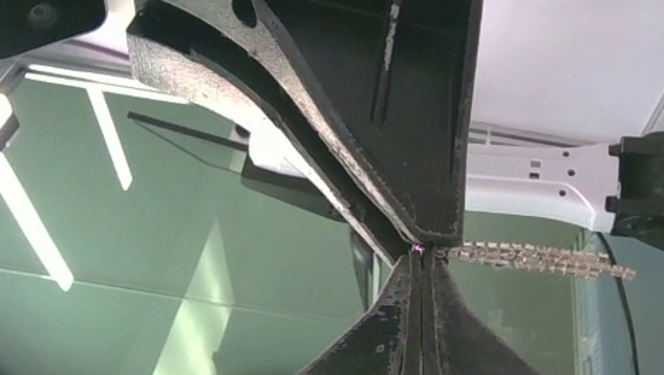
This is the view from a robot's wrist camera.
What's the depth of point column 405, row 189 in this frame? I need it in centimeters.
about 14.9 cm
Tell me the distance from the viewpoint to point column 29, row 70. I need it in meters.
about 0.932 m
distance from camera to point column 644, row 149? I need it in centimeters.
about 46.3 cm
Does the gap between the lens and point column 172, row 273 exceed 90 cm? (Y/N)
Y
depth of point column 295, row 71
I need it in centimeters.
about 16.2 cm
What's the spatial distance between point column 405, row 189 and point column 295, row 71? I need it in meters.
about 0.043 m
